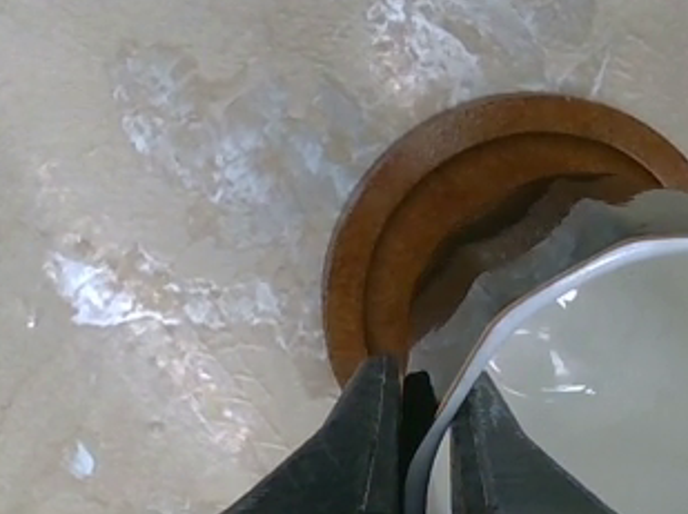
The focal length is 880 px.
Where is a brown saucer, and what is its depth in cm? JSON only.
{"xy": [482, 181], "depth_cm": 22.0}
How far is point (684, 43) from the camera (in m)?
0.229
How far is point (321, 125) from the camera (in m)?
0.222
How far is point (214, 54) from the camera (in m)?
0.214
